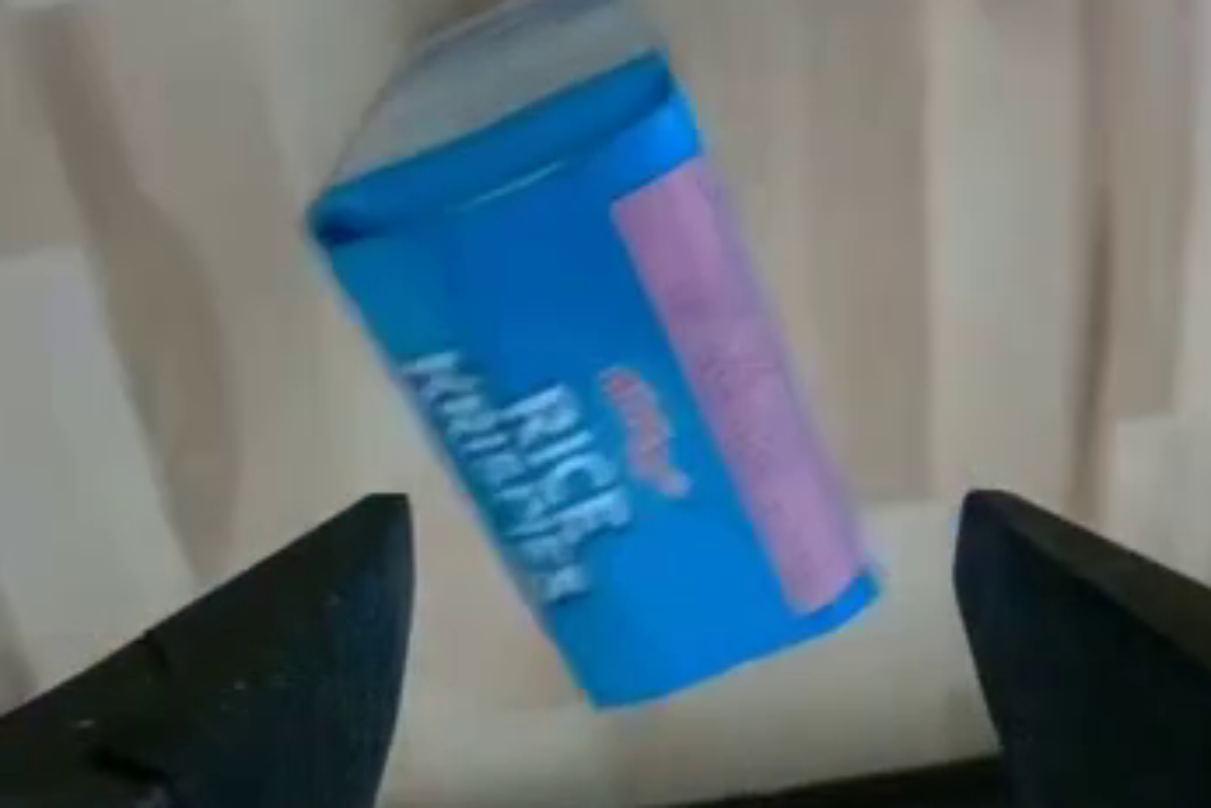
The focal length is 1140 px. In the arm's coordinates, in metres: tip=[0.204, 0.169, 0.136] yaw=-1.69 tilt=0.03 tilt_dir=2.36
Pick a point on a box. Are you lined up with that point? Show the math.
Box: pixel (596, 404)
Spot straight below the gripper: (706, 470)
Offset right in the picture ≈ -0.012 m
Offset up in the picture ≈ 0.009 m
Picture right, in the arm's axes = (cos(yaw), sin(yaw)) = (cos(-1.69), sin(-1.69)) = (-0.119, -0.993)
Picture up, in the arm's axes = (-sin(yaw), cos(yaw)) = (0.993, -0.119)
Move = offset right × picture right + offset up × picture up = -0.012 × (-0.119, -0.993) + 0.009 × (0.993, -0.119) = (0.010, 0.011) m
Goal = tip + move = (0.204, 0.169) + (0.010, 0.011) = (0.214, 0.180) m
Distance to move = √(0.010² + 0.011²) = 0.015 m
Lined up (within 0.02 m)? 0.015 < 0.02, so yes
